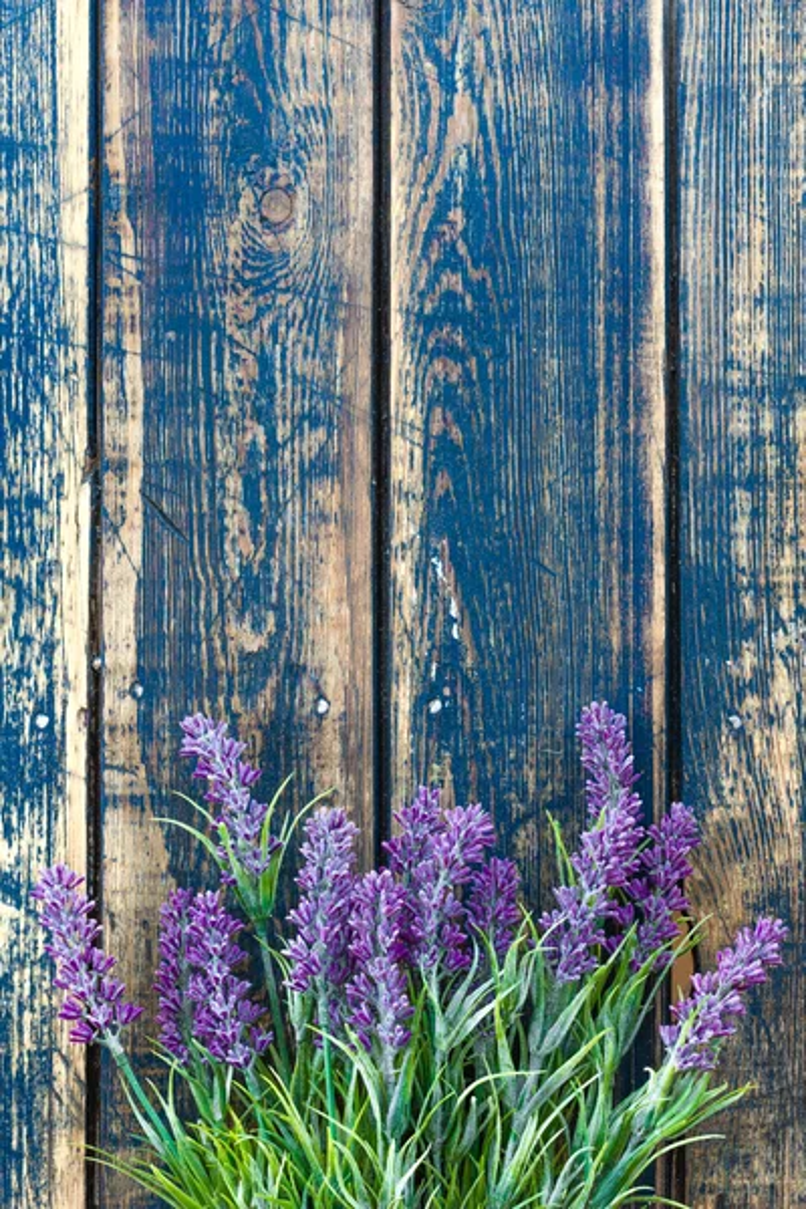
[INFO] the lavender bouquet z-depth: 28.0 in
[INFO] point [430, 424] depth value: 31.0 in
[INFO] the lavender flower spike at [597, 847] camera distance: 27.8 in
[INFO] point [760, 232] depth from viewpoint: 31.5 in
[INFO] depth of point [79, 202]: 30.9 in
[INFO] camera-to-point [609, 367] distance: 31.2 in
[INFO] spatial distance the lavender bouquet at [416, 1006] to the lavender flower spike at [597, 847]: 3.3 in
